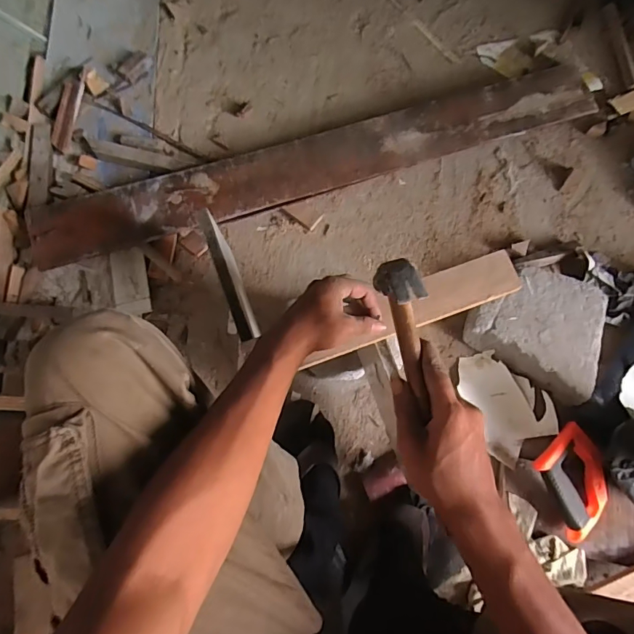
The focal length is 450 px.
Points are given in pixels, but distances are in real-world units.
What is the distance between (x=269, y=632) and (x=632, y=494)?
0.543 meters

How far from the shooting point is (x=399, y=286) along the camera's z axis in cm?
37.1

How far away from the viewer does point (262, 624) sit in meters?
0.353

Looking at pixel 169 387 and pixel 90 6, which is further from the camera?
pixel 90 6

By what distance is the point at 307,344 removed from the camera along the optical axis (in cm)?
44.5

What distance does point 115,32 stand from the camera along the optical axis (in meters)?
0.940

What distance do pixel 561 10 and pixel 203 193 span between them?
866mm

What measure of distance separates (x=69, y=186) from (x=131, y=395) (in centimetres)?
63.1

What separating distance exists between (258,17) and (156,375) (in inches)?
36.20

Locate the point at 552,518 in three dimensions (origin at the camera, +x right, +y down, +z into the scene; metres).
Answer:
(0.349, 0.299, 0.661)

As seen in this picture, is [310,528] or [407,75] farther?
[407,75]

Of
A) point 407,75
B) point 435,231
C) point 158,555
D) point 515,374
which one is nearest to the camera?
point 158,555

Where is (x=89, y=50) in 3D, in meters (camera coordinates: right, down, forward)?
(-0.467, -0.548, 0.918)

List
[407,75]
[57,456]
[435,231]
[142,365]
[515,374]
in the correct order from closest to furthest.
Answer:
[57,456]
[142,365]
[515,374]
[435,231]
[407,75]

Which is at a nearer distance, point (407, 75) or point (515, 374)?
point (515, 374)

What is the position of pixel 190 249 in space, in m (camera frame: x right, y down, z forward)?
(-0.232, -0.125, 0.820)

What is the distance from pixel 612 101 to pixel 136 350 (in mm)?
1032

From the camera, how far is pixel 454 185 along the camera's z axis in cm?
85.5

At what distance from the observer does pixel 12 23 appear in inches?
34.37

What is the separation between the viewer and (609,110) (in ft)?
2.965

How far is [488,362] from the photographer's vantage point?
746 millimetres

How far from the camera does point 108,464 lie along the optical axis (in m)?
0.333

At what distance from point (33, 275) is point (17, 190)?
0.162 metres
